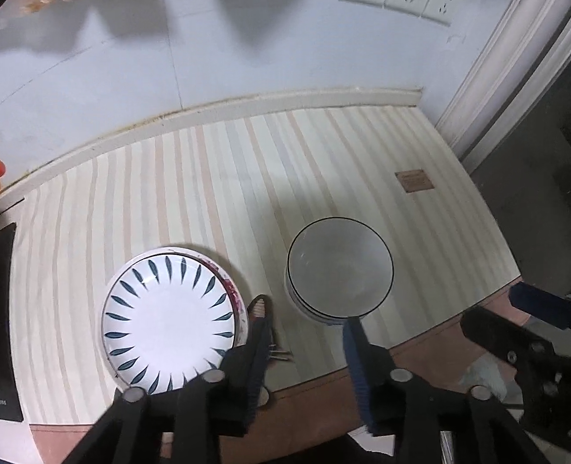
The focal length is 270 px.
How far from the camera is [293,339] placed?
340 millimetres

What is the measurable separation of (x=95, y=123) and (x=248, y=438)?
22.70 inches

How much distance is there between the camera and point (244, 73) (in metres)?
0.432

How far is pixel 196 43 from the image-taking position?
0.345 metres

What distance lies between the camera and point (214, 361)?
291 mm

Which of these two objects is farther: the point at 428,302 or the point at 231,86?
the point at 231,86

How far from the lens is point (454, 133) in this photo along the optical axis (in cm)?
55.1

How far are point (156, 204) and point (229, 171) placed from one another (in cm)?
13.5

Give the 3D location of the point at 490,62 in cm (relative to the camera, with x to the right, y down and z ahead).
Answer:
(42.8, -38.3, 37.5)

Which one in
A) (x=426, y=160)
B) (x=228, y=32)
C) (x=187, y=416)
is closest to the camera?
(x=187, y=416)

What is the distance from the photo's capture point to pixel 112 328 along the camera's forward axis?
0.287 metres

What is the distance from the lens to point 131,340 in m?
0.293

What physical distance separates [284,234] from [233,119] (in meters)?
0.272

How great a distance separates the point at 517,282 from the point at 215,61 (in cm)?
70.8

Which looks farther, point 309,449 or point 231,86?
point 231,86

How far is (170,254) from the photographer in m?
0.331

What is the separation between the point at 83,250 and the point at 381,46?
669 millimetres

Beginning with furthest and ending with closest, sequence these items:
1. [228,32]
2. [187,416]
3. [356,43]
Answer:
1. [356,43]
2. [228,32]
3. [187,416]

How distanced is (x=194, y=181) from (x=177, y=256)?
0.157 metres

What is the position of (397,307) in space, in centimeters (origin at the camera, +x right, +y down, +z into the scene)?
(16.6, 11.0, 36.8)

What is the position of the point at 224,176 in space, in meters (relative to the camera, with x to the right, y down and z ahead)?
(-0.104, -0.094, 0.445)

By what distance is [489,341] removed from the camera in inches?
4.04

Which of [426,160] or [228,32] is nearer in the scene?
[228,32]
